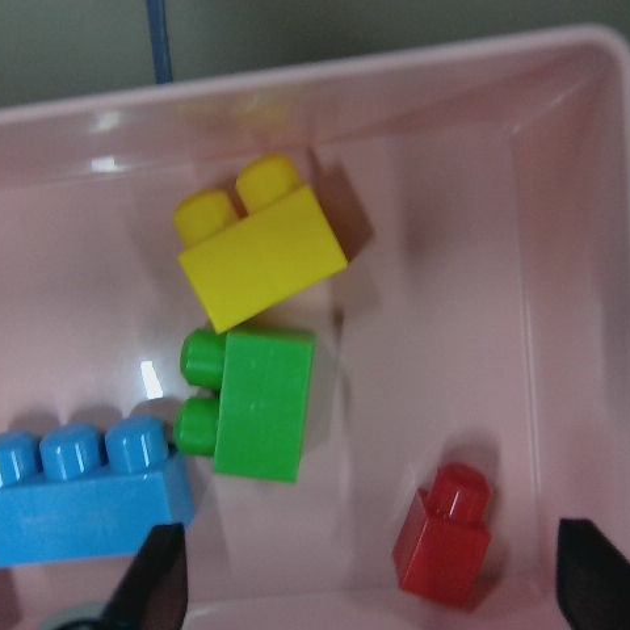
- For the box at pixel (473, 171) to reach the red block at pixel (444, 538), which vertical direction in the image does it need to move?
- down
- Relative to the red block at pixel (444, 538), is the yellow block at pixel (255, 261) on the left or the right in the image?
- left
- State which way the box at pixel (473, 171) must move sideways for it to be horizontally centred in the photo.
- left
- In the wrist camera image, does the green two-stud plastic brick at pixel (257, 368) need to be moved right or left to be at the red block at pixel (444, 538)?
- right
